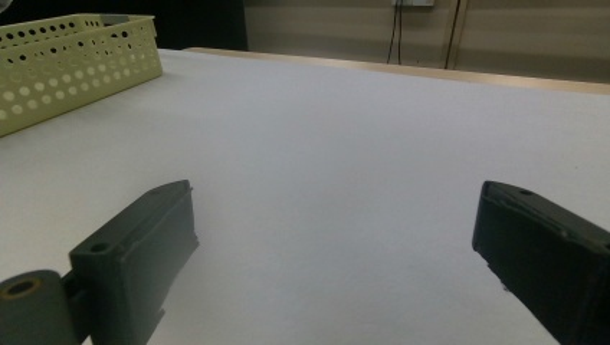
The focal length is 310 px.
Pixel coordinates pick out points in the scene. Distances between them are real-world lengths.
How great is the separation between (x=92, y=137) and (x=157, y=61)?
0.197m

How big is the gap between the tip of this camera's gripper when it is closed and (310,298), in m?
0.076

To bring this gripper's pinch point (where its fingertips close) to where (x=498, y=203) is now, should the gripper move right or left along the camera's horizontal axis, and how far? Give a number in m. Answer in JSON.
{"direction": "right", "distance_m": 0.045}

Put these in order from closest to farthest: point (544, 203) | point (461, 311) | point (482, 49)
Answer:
point (544, 203)
point (461, 311)
point (482, 49)

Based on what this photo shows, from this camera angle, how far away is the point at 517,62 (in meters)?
1.237

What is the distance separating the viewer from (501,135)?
271mm

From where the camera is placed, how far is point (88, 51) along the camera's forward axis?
0.385 metres

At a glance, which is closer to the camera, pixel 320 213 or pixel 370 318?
pixel 370 318

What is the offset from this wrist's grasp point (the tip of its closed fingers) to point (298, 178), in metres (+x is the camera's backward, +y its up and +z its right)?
(-0.129, 0.001, -0.013)

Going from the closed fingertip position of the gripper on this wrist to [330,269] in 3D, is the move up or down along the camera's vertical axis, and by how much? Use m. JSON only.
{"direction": "down", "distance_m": 0.047}

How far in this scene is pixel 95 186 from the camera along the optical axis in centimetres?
25.4

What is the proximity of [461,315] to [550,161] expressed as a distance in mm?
163

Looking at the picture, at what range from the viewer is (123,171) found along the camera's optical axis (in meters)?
0.268

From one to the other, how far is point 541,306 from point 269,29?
68.83 inches

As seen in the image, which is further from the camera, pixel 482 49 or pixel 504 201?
pixel 482 49

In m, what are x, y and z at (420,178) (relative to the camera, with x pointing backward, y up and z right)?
(-0.231, -0.005, 0.086)

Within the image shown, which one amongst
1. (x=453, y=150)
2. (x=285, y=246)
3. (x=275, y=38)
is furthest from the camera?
(x=275, y=38)

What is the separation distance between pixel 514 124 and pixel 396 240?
0.624 ft

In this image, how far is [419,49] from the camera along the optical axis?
1.367 meters

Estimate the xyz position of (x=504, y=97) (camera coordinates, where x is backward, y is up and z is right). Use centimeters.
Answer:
(-33.2, 8.0, 21.4)

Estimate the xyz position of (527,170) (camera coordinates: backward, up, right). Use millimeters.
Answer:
(-230, 1, 165)

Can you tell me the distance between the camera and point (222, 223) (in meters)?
0.208

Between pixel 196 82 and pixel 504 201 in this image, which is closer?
pixel 504 201

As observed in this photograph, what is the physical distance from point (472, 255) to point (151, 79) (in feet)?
1.553

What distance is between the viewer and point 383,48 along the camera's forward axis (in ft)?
4.627

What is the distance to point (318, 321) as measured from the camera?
0.493 feet

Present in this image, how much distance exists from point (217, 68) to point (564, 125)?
440mm
